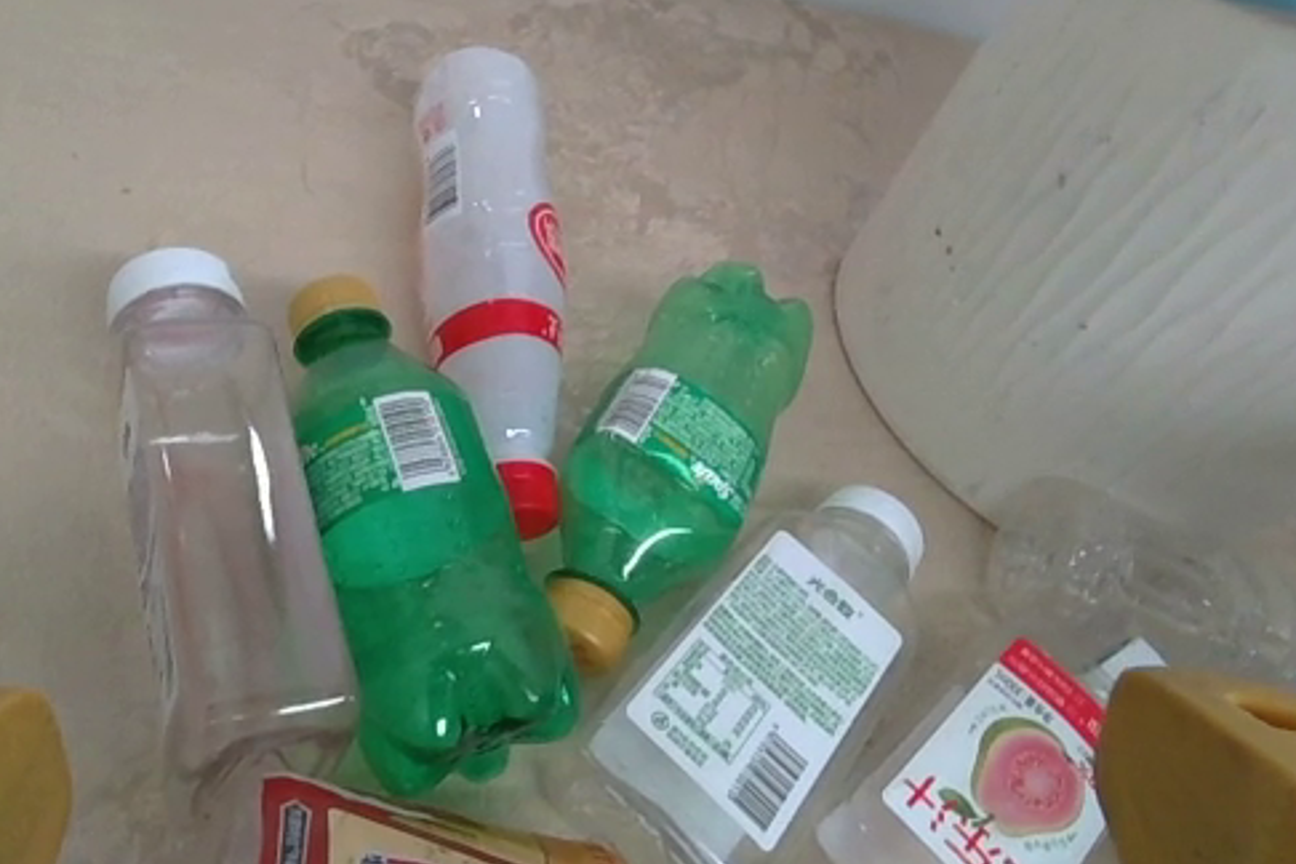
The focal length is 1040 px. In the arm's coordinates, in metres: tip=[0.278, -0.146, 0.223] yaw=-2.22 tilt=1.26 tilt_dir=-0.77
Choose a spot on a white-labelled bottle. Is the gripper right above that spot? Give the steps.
White-labelled bottle: at (494, 273)
Spot straight below the gripper: below the picture
Error right in the picture: about 0.030 m
Error up in the picture: about 0.235 m
Picture right, in the arm's axes = (cos(yaw), sin(yaw)) = (cos(-2.22), sin(-2.22)) = (-0.605, -0.797)
Picture up, in the arm's axes = (-sin(yaw), cos(yaw)) = (0.797, -0.605)
Move = error right * picture right + error up * picture up = 0.030 * (-0.605, -0.797) + 0.235 * (0.797, -0.605) = (0.169, -0.166) m
Target = tip + move = (0.278, -0.146) + (0.169, -0.166) = (0.447, -0.312) m
Distance to move = sqrt(0.169^2 + (-0.166)^2) = 0.237 m
Lined up (within 0.02 m)? 0.237 >= 0.02, so no
